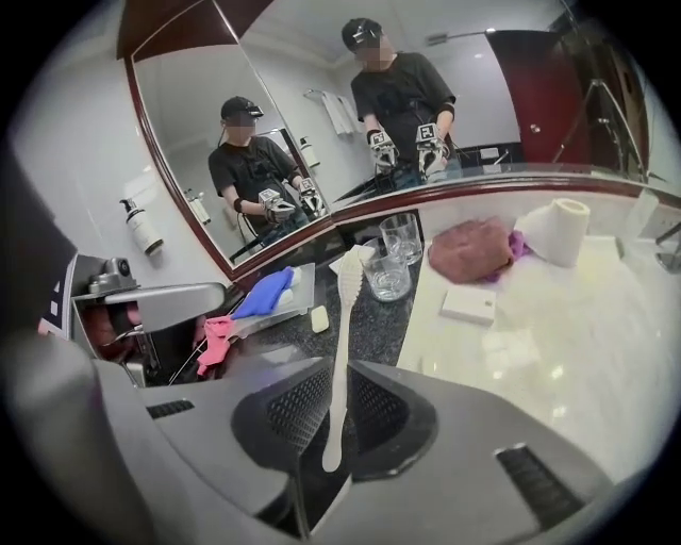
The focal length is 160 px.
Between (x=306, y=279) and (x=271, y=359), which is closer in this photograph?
(x=271, y=359)

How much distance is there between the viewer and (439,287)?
25.2 centimetres

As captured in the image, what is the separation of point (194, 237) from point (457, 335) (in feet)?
2.177

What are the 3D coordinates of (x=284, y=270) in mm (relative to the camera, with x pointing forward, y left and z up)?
(412, 152, 18)

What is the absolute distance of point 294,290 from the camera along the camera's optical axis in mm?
377

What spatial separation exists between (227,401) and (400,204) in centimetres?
39.7

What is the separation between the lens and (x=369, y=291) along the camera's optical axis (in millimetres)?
326

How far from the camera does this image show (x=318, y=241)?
0.475 m

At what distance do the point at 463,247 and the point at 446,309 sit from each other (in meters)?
0.140

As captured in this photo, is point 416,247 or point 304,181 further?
point 304,181

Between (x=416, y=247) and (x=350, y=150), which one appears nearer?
(x=416, y=247)

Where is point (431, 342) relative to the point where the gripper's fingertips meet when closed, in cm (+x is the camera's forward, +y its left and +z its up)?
(8.4, -12.7, -3.3)

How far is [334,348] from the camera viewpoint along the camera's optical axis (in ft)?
0.824

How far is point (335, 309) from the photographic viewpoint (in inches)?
12.84

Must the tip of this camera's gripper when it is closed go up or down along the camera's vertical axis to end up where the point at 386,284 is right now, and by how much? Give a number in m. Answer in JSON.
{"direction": "up", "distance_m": 0.041}

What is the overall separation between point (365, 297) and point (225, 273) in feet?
1.493

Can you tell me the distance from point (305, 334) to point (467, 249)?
345mm

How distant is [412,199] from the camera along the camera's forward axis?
31.3 cm

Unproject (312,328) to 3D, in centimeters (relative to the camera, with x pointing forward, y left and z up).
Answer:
(30.8, 5.9, -10.0)

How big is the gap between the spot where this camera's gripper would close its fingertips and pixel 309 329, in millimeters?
218

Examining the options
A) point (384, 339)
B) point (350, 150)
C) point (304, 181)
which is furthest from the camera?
point (350, 150)

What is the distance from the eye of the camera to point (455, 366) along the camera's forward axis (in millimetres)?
152

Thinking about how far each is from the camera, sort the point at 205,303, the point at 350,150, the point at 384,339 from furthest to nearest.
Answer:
the point at 350,150 > the point at 384,339 > the point at 205,303

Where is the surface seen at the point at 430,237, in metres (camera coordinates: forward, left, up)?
(0.351, -0.212, 0.096)

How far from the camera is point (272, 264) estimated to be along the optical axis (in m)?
0.481

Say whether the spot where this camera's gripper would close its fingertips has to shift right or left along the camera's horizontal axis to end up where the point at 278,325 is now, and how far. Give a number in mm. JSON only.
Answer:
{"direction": "left", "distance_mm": 145}

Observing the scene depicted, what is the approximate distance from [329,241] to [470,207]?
375 mm
